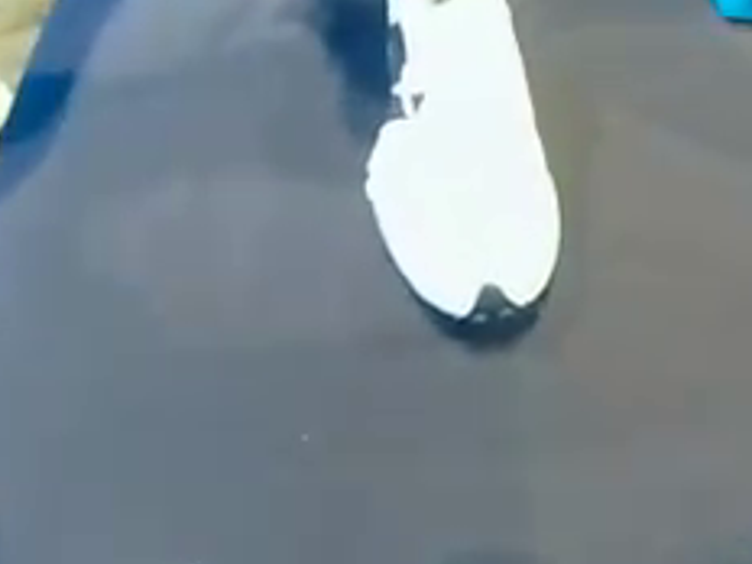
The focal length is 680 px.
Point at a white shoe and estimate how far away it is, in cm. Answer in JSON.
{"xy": [465, 199], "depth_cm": 35.7}
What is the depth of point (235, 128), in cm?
47.3
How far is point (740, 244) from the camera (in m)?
0.42
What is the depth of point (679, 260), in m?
0.42
